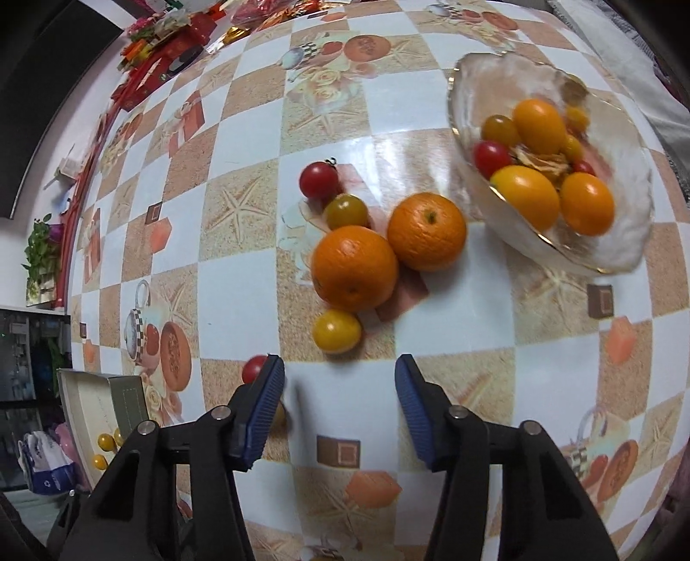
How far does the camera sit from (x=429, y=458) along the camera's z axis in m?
0.06

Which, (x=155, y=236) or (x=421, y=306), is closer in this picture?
(x=421, y=306)

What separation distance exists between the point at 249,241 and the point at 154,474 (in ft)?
0.46

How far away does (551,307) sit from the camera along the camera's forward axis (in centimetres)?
10.7

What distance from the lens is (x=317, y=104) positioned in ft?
0.52

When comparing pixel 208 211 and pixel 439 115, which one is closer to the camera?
pixel 439 115

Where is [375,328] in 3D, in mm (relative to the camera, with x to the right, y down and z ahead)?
(18, 17, 133)

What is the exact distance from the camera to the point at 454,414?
71 mm

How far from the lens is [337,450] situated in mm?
130

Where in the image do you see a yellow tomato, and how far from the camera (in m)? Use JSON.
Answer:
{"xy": [337, 330], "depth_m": 0.119}

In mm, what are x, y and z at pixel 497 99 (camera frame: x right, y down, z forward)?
(95, -117, 104)

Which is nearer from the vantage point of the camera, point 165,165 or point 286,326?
point 286,326

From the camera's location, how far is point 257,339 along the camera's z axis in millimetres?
150

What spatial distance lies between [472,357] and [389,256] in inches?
2.61

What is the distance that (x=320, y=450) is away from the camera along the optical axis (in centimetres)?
13.3

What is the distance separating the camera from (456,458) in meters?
0.06

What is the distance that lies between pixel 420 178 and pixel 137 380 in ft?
0.88

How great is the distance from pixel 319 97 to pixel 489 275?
170 mm

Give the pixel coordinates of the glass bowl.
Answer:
(625,242)
